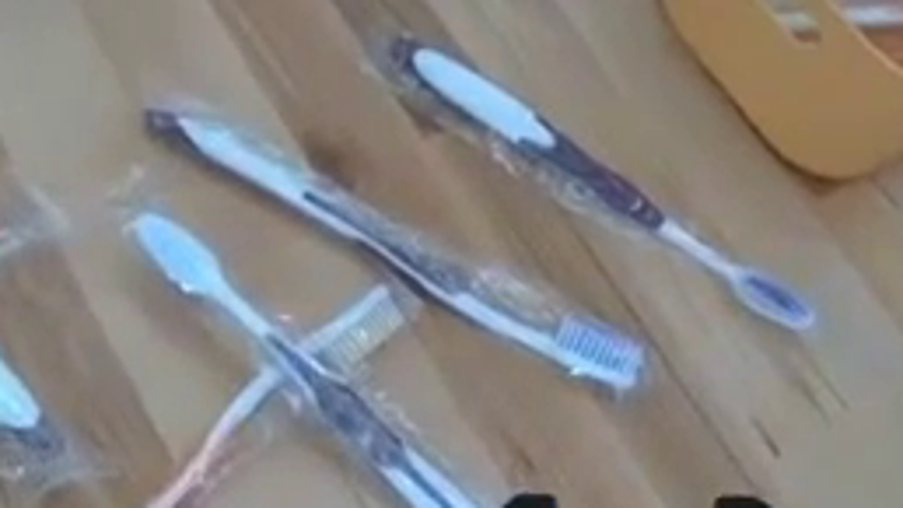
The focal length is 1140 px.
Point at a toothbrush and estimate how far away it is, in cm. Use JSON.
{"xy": [586, 183], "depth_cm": 41.8}
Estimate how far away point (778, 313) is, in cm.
41.6
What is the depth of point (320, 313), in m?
0.367
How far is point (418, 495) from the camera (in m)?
0.344
